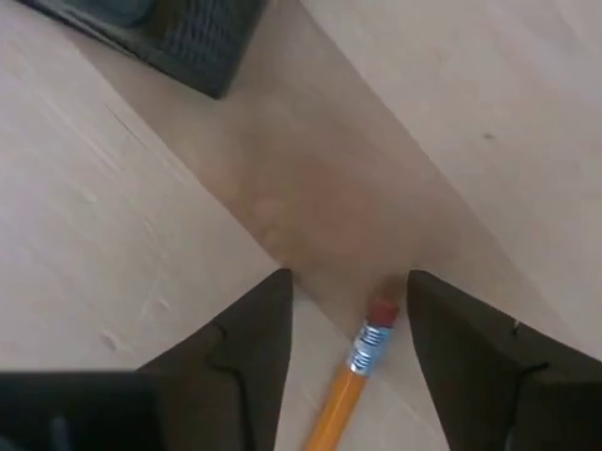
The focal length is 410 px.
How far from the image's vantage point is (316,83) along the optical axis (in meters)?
0.099

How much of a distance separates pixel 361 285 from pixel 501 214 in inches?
1.58

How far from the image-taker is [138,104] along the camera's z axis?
10.1 centimetres

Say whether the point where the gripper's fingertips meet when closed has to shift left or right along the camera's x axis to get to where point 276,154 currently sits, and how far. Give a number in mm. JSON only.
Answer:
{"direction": "left", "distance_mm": 21}

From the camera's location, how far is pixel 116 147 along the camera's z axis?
4.06 inches

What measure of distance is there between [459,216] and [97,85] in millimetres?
96

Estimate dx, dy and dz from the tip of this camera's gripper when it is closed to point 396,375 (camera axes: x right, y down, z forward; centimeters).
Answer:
(1.1, 2.3, 0.2)

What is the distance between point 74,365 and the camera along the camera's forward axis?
4.47 inches

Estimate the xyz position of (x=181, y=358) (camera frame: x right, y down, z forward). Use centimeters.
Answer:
(-1.8, 2.0, 6.2)

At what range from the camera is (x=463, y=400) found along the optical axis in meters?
0.075

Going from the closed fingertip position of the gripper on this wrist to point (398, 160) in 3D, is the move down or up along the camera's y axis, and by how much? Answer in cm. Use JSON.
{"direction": "up", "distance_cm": 3.4}

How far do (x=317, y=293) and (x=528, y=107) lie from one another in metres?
0.071

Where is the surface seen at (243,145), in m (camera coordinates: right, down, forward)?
(-0.014, -0.020, 0.102)

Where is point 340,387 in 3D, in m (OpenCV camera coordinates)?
(0.011, 0.044, 0.111)

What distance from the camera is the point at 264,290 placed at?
90 millimetres

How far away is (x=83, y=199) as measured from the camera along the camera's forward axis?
10.6 cm

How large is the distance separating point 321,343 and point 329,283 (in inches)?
0.67

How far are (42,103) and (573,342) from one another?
5.96 inches

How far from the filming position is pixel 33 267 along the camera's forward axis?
0.109 meters

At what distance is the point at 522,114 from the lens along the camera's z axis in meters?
0.098

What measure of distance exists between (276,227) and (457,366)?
53 mm

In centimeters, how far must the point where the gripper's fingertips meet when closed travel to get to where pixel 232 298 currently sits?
3.3
